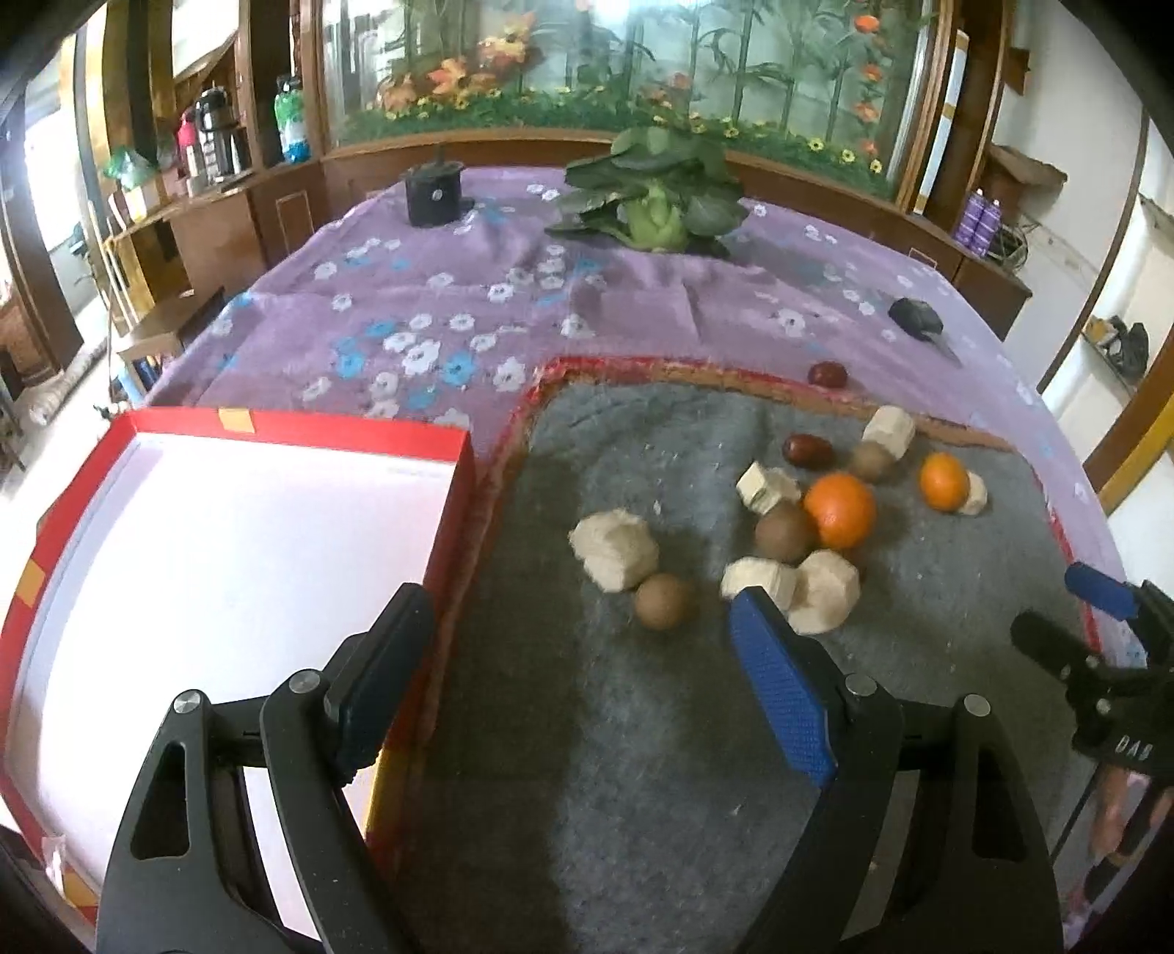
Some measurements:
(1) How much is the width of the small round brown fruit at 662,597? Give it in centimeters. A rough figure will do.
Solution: 2cm
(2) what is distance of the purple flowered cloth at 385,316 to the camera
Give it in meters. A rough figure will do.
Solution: 0.28m
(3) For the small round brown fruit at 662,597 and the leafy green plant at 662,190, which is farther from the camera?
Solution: The leafy green plant
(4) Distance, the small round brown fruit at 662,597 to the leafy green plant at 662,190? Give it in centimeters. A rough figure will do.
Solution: 33cm
